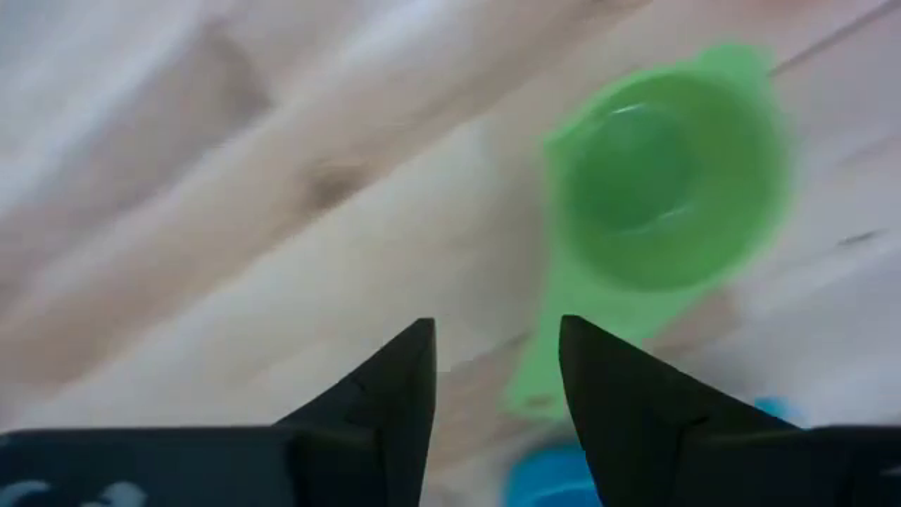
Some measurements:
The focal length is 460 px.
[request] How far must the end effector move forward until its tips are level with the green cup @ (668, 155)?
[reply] Still 0.078m.
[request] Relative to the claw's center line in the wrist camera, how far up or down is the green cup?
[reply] The green cup is 0.033m up.
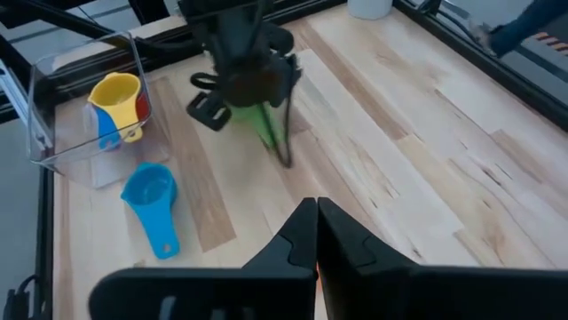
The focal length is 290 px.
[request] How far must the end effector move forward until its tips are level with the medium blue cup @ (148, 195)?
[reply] Still 0.272m.
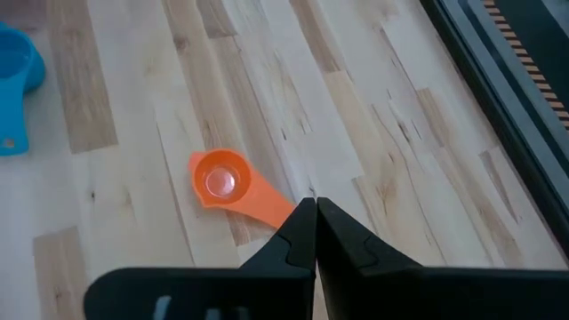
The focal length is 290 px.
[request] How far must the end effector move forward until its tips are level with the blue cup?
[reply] Still 0.233m.
